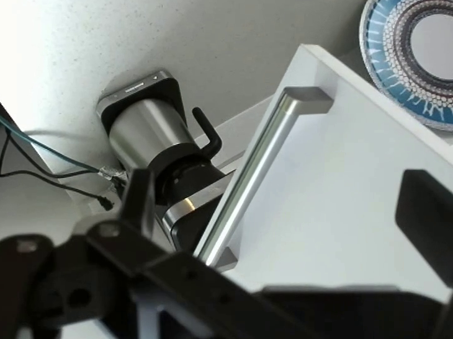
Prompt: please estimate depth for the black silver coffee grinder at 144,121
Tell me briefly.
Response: It's about 35.1 in away.

